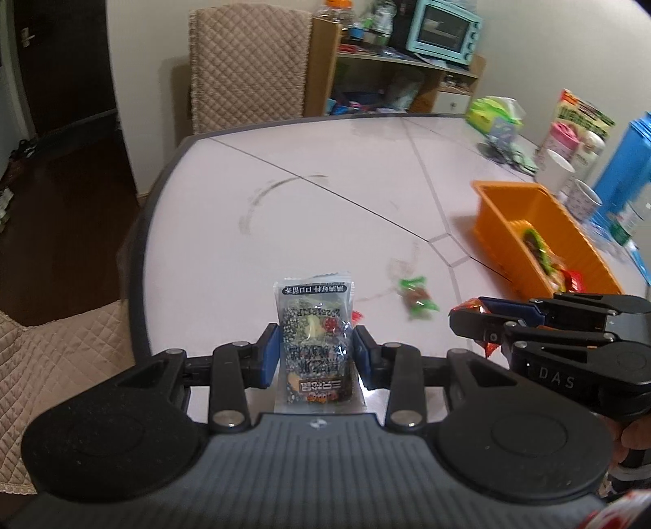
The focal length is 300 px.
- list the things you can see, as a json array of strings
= ["black grippers", "printed snack packet", "white table", "orange basket", "wrapped sweets", "cups", "blue bottle", "green and white packet", "quilted chair covers", "wooden shelf unit", "teal toaster oven", "dark door"]
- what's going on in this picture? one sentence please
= a black gripper with blue fingertips has a small printed packet between its jaws over a white table, with an orange basket, wrapped sweets, cups and a second gripper off to the right.
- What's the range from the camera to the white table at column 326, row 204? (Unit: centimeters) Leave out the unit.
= 39.6
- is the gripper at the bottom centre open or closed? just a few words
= partly open, around something
